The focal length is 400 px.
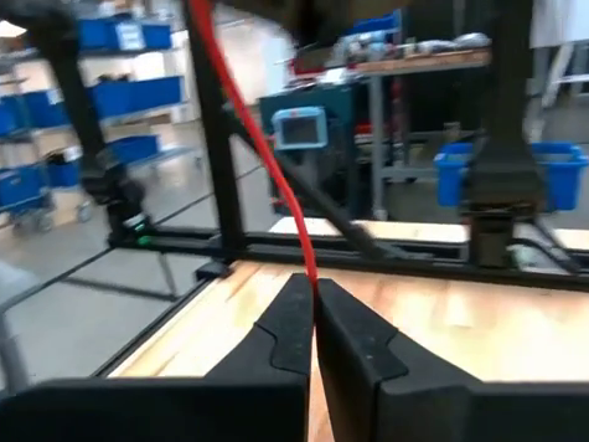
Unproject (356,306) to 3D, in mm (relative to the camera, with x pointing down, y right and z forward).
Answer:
(18, 13, 86)

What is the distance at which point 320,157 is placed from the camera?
2.520 metres

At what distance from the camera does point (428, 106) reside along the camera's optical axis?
3.149 meters

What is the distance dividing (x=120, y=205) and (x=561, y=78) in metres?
4.480

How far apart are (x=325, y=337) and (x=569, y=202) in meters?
1.944

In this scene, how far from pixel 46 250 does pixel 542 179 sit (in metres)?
3.145

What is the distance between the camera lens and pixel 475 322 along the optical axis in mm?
428

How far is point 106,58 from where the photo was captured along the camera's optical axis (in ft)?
11.959

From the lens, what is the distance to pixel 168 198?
3.726 meters

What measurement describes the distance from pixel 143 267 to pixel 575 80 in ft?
13.797

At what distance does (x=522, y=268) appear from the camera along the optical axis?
48.1 cm

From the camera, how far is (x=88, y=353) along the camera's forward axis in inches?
65.07

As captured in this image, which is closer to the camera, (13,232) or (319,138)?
(319,138)

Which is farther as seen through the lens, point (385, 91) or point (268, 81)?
point (268, 81)

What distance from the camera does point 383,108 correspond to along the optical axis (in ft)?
7.490

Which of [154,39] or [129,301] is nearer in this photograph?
[129,301]

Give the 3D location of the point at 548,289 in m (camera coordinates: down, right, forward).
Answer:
(0.079, 0.291, 0.470)

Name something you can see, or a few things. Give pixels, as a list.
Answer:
- thin red cord (290,200)
